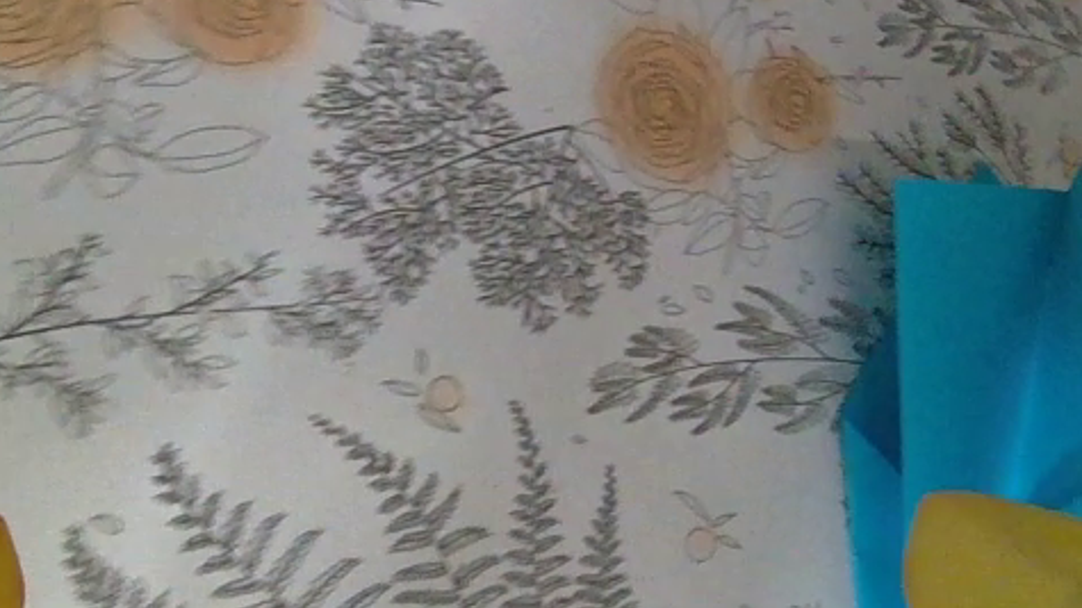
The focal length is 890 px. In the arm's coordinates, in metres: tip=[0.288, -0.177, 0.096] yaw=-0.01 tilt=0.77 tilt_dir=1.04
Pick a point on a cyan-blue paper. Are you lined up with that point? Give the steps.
Cyan-blue paper: at (985, 392)
Where the gripper would land if lowered vertically: (269, 484)
Error right in the picture ≈ 0.173 m
Error up in the picture ≈ 0.014 m
Picture right, in the arm's axes = (cos(yaw), sin(yaw)) = (cos(-0.01), sin(-0.01)) = (1.000, -0.010)
Picture up, in the arm's axes = (-sin(yaw), cos(yaw)) = (0.010, 1.000)
Move = error right * picture right + error up * picture up = 0.173 * (1.000, -0.010) + 0.014 * (0.010, 1.000) = (0.173, 0.012) m
Target = tip + move = (0.288, -0.177) + (0.173, 0.012) = (0.461, -0.165) m
Distance to move = sqrt(0.173^2 + 0.012^2) = 0.173 m
Lined up (within 0.02 m)? 0.173 >= 0.02, so no
